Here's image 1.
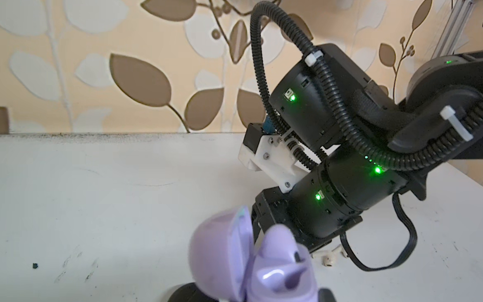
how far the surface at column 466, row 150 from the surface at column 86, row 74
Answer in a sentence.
It's about 53.3 centimetres.
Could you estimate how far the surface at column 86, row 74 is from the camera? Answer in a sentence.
The camera is 49.8 centimetres from the surface at column 86, row 74.
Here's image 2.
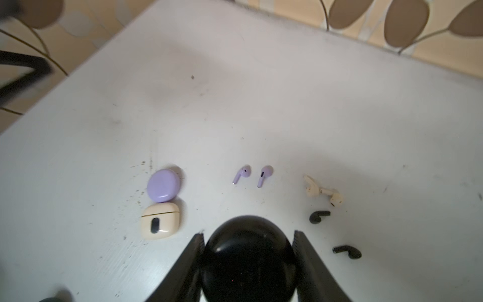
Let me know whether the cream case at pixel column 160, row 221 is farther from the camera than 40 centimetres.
no
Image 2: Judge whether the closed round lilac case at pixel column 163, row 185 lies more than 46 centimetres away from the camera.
no
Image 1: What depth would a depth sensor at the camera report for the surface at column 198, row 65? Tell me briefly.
54.4 centimetres or so.
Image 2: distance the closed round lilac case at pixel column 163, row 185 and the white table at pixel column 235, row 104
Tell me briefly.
Straight line: 18.4 centimetres.
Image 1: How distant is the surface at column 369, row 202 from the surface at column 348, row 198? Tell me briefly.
Looks like 1.7 centimetres.
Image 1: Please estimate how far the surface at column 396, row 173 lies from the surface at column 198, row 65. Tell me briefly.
approx 43.7 centimetres
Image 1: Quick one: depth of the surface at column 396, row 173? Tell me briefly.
Maybe 18.9 centimetres.
